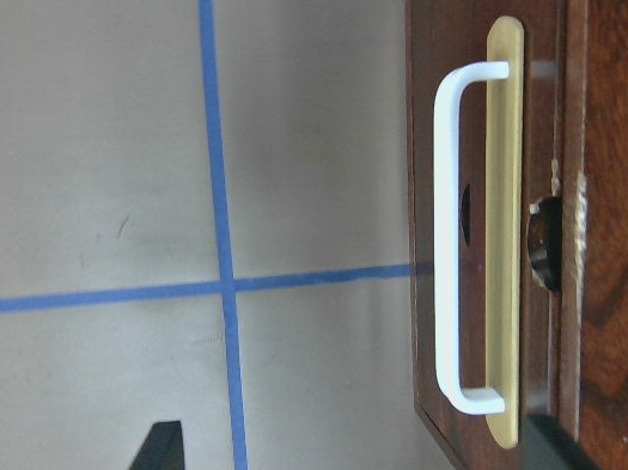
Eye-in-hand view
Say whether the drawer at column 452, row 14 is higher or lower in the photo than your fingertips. higher
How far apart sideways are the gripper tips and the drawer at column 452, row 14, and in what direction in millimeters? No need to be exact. 70 to the right
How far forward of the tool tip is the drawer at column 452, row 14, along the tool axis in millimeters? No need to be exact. 176
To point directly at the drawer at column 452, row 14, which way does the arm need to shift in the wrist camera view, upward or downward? up
